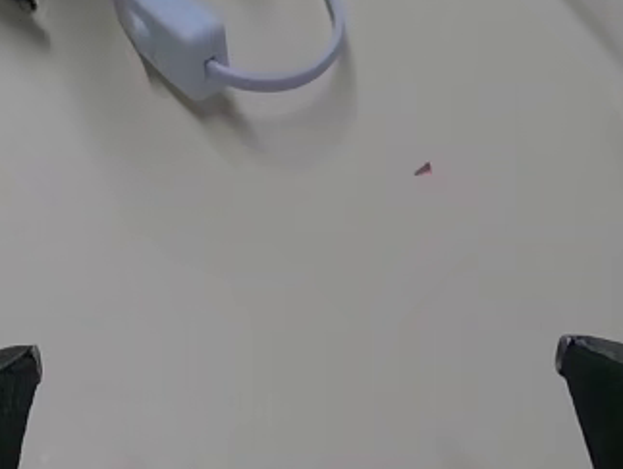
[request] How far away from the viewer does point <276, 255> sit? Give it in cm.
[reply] 22.0 cm
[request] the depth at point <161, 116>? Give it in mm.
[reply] 242 mm
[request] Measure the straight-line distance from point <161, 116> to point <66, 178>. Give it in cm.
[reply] 3.7 cm
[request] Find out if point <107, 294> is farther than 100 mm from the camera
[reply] Yes
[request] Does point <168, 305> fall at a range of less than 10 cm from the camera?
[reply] No
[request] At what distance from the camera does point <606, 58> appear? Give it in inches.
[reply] 11.0 in
